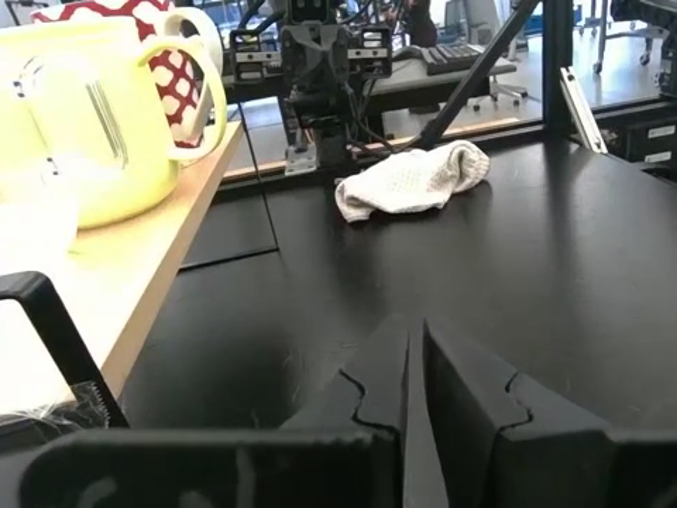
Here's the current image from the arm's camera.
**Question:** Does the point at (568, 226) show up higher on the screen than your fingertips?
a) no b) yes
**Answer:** b

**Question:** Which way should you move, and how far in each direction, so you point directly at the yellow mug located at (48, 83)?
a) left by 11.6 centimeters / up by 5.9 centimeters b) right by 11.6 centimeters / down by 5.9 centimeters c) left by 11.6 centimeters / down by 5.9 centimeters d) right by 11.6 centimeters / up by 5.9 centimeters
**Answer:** a

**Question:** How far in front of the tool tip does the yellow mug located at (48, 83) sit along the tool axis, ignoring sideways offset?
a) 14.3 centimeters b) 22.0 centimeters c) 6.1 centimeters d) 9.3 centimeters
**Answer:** c

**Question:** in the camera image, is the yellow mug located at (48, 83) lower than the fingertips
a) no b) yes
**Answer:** a

